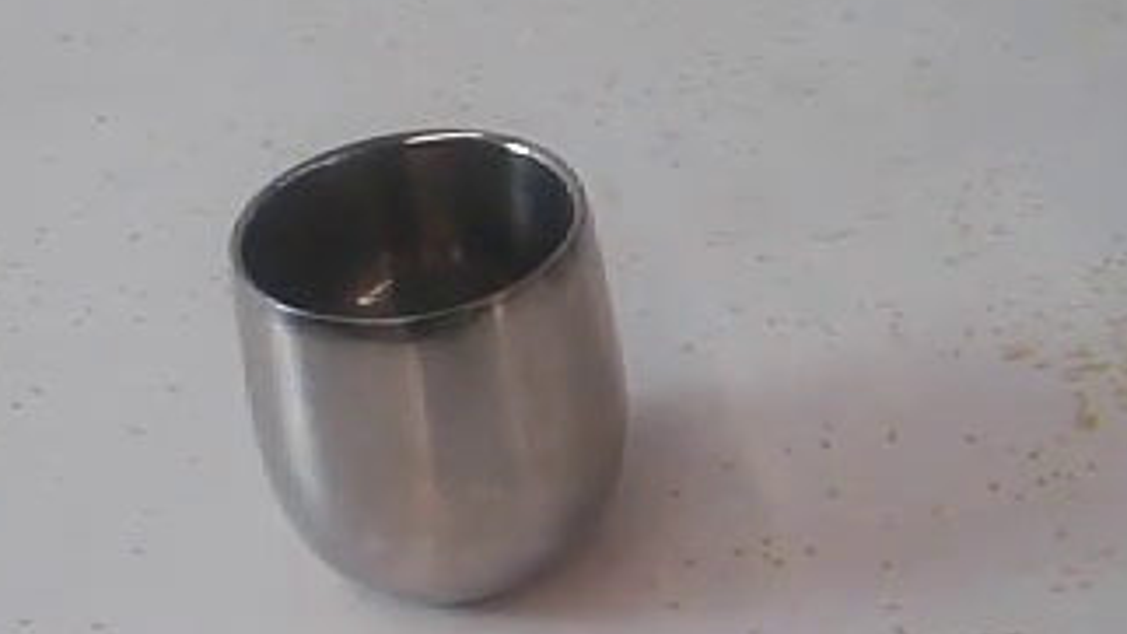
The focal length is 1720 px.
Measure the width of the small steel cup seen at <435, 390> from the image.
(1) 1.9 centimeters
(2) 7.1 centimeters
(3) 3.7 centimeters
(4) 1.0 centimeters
(2) 7.1 centimeters
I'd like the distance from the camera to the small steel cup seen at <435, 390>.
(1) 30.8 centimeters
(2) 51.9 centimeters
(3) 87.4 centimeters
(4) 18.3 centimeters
(1) 30.8 centimeters
